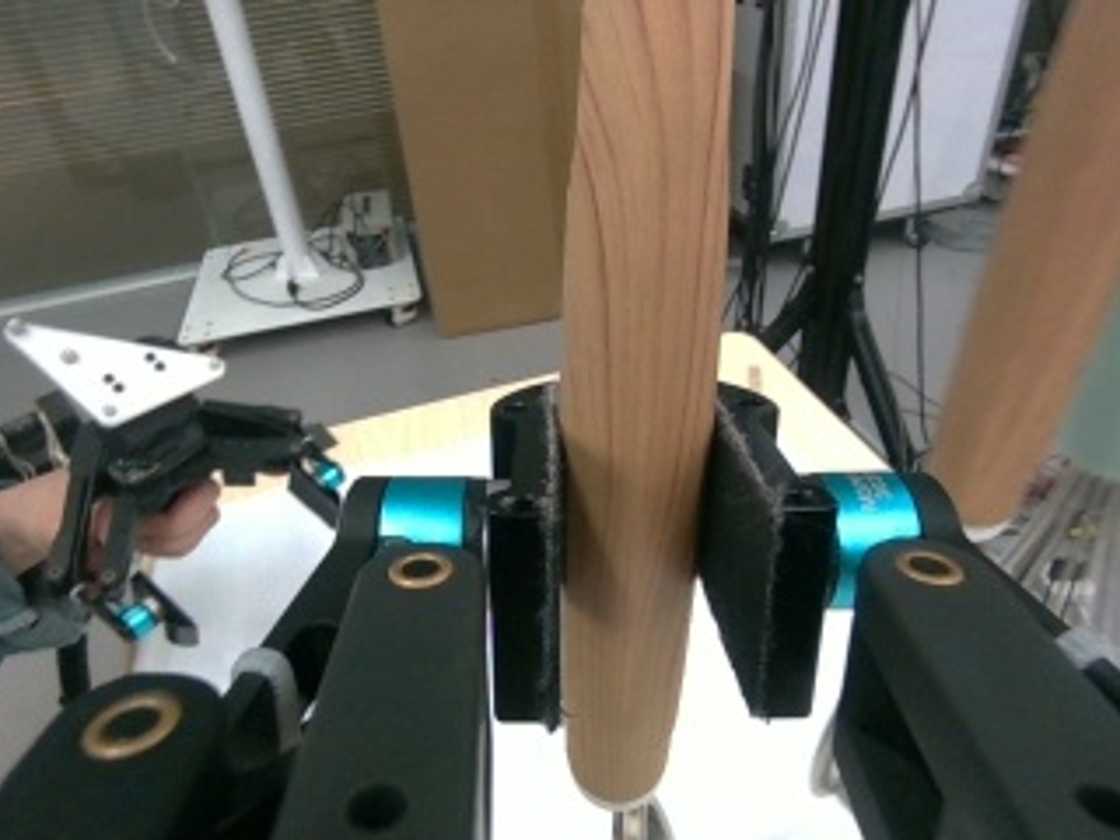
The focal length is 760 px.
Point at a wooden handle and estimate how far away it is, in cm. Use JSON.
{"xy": [649, 166], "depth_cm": 7.6}
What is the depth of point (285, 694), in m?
0.07
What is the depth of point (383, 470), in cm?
65.7
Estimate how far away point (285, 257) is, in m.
2.25
